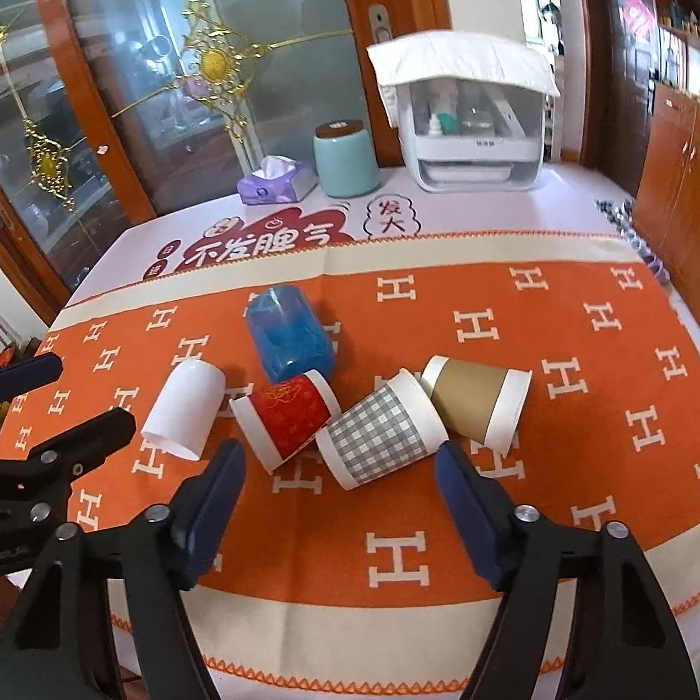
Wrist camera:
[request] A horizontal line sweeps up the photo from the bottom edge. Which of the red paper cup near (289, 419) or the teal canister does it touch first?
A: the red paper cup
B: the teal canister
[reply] A
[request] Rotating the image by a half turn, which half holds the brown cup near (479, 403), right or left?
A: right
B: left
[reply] B
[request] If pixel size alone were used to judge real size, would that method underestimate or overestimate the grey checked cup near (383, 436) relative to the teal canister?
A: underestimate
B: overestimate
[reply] B
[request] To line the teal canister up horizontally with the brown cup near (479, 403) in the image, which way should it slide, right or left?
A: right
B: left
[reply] A
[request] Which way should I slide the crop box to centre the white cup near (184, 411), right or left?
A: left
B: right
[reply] A
